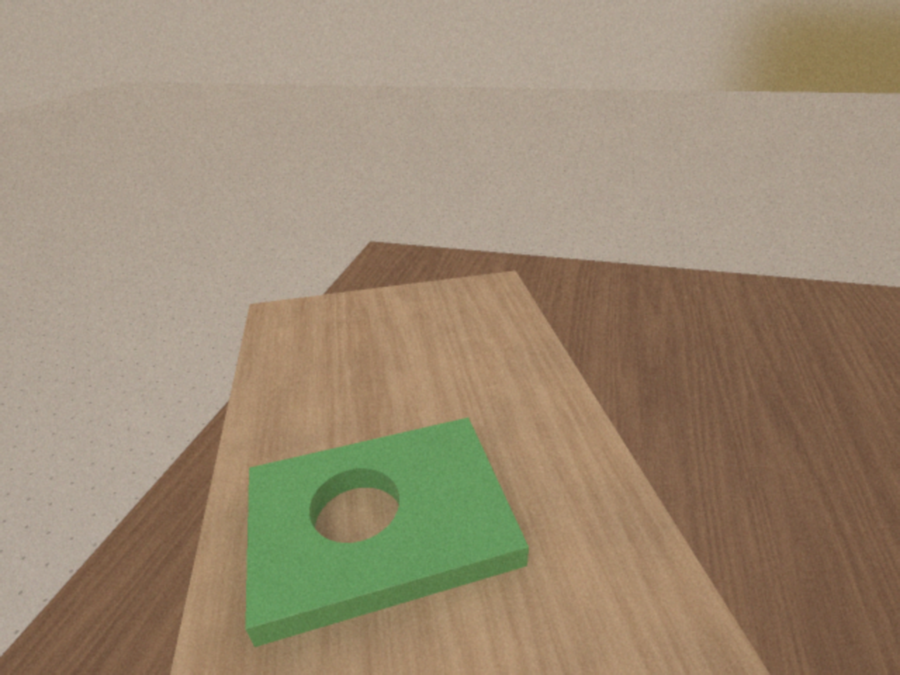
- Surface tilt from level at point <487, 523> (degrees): 0
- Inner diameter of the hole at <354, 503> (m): 0.05
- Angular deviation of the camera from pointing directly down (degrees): 55
